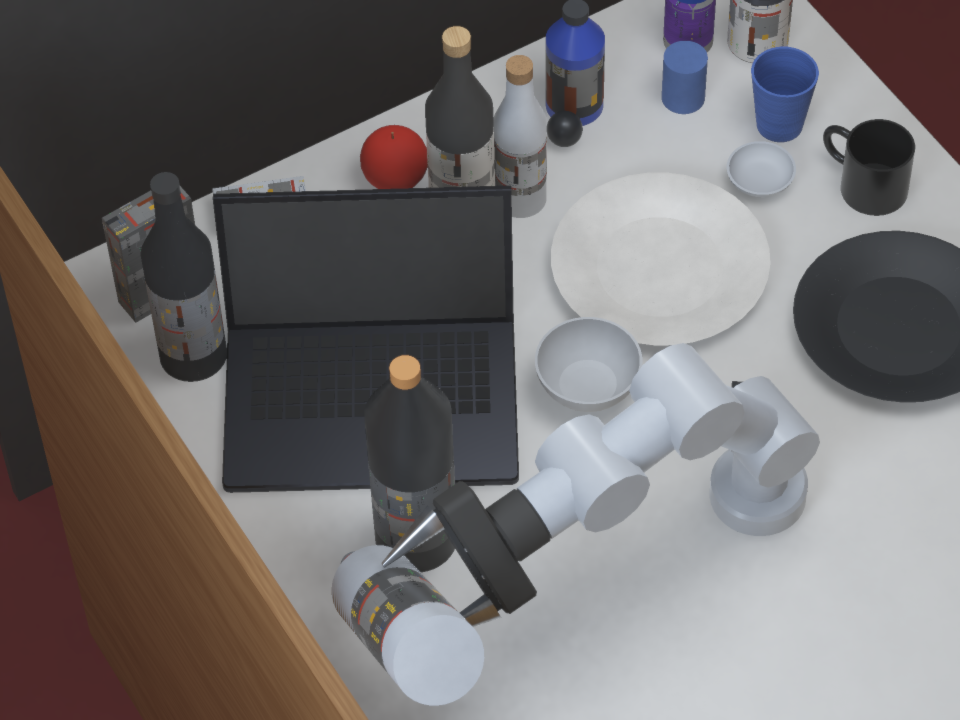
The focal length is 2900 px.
the bottle at x=407, y=626 width estimate	0.09 m.
the bottle at x=407, y=626/the ball closer to camera	The bottle.
spatial distance the ball at x=564, y=128 to the bottle at x=407, y=626	0.89 m.
